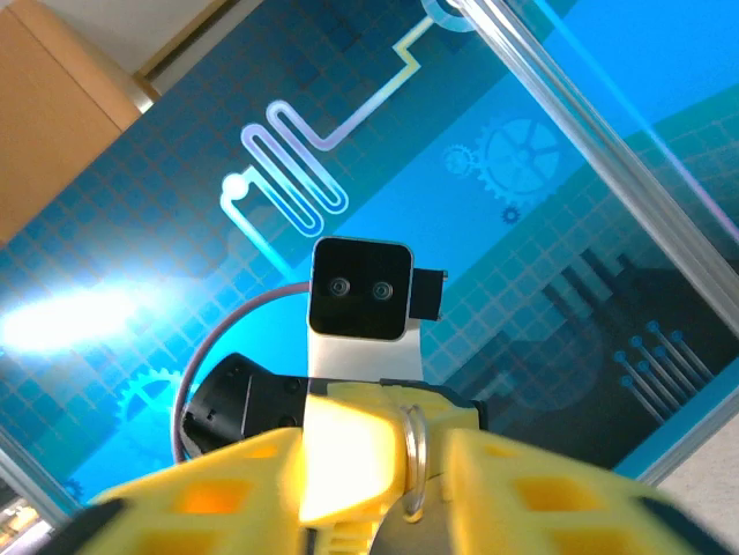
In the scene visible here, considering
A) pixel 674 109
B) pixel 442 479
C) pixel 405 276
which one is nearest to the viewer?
pixel 442 479

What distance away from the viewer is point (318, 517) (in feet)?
0.344

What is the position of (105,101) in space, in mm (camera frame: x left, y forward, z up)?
(986, 1662, 672)

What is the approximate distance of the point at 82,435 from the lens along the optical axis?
0.729 metres

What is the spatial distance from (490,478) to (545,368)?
0.736m

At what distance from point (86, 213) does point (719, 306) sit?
1035mm

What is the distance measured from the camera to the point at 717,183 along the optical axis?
604 millimetres

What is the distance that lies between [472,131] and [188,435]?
0.639m

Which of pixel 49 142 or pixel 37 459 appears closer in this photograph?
pixel 37 459

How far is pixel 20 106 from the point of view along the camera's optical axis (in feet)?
5.096

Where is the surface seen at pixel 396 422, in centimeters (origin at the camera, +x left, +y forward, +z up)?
(-0.6, 10.6, -3.3)

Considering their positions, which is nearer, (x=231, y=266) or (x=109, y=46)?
(x=231, y=266)

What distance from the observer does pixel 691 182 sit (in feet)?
2.101

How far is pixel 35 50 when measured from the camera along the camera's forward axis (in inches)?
61.03

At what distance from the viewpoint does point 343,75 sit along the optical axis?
28.03 inches

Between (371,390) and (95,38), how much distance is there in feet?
8.532

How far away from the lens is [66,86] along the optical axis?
5.129ft

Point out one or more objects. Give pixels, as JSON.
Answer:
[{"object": "ring", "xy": [415, 461]}]
